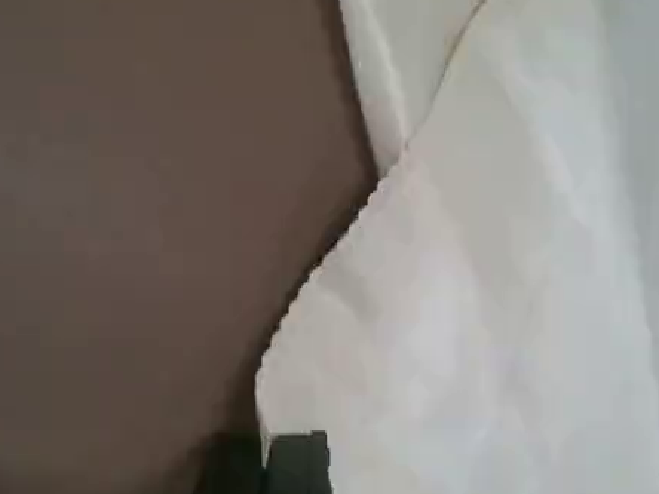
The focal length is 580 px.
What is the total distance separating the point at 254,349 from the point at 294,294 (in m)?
0.023

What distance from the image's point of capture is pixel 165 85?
0.544 ft

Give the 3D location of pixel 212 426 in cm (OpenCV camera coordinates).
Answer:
(-3.4, 5.2, 16.2)

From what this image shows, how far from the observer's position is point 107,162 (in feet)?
0.500

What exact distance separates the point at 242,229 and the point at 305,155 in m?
0.037

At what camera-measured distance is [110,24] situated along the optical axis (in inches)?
6.19

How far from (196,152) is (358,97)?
7.1 cm

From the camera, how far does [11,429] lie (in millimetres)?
129

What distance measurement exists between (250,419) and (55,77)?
0.355ft

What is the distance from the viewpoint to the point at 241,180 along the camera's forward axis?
7.01 inches

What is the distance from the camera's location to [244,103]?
0.598 ft

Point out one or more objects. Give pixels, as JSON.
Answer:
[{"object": "tablecloth", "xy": [539, 291]}]

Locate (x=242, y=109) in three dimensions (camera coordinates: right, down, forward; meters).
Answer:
(-0.027, -0.043, 0.182)

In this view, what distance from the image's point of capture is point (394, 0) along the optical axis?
224 mm

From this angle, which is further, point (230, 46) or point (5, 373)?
point (230, 46)

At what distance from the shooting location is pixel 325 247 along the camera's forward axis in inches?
7.68

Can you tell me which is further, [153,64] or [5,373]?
[153,64]
